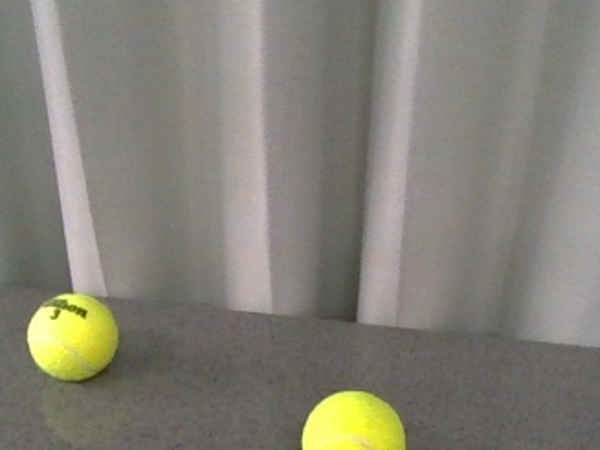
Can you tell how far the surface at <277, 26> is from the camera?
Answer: 22.4 inches
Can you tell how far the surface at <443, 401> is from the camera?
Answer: 22.4 inches
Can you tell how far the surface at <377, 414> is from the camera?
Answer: 17.9 inches
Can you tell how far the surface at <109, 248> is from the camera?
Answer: 26.8 inches
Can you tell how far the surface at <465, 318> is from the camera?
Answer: 27.1 inches
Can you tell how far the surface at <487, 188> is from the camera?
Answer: 24.8 inches
